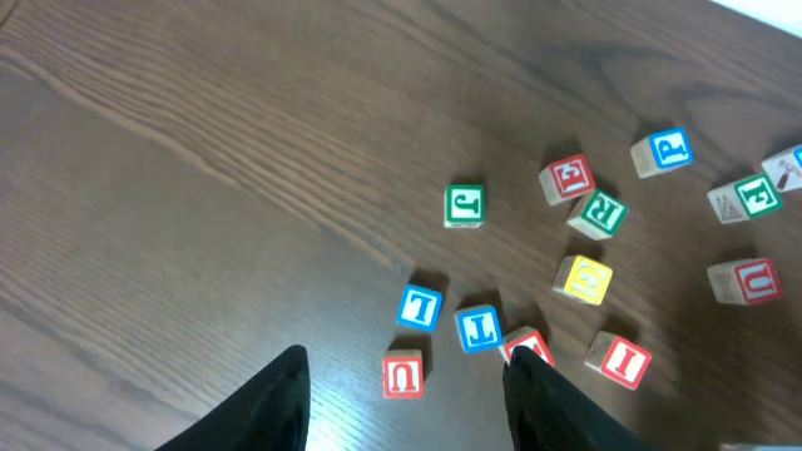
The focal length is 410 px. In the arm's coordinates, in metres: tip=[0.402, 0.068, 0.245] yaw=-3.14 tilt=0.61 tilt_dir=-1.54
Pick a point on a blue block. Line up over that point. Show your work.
Blue block: at (421, 300)
Going straight down, the gripper lands at: (406, 313)
Offset right in the picture ~ 0.012 m
Offset up in the picture ~ 0.010 m
Picture right, in the arm's axes = (cos(yaw), sin(yaw)) = (cos(-3.14), sin(-3.14)) = (-1.000, -0.002)
Picture up, in the arm's axes = (-sin(yaw), cos(yaw)) = (0.002, -1.000)
Move = offset right * picture right + offset up * picture up = 0.012 * (-1.000, -0.002) + 0.010 * (0.002, -1.000) = (-0.012, -0.010) m
Target = tip + move = (0.402, 0.068) + (-0.012, -0.010) = (0.390, 0.058) m
Distance to move = sqrt((-0.012)**2 + (-0.010)**2) = 0.016 m
Already lined up (within 0.02 m)? 0.016 < 0.02, so yes
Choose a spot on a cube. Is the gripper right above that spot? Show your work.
Cube: at (567, 177)
Going straight down, the gripper lands at: (406, 313)
Offset right in the picture ~ 0.127 m
Offset up in the picture ~ 0.108 m
Picture right, in the arm's axes = (cos(yaw), sin(yaw)) = (cos(-3.14), sin(-3.14)) = (-1.000, -0.002)
Picture up, in the arm's axes = (-sin(yaw), cos(yaw)) = (0.002, -1.000)
Move = offset right * picture right + offset up * picture up = 0.127 * (-1.000, -0.002) + 0.108 * (0.002, -1.000) = (-0.127, -0.108) m
Target = tip + move = (0.402, 0.068) + (-0.127, -0.108) = (0.275, -0.040) m
Distance to move = sqrt((-0.127)**2 + (-0.108)**2) = 0.167 m
Lined up (within 0.02 m)? 0.167 >= 0.02, so no
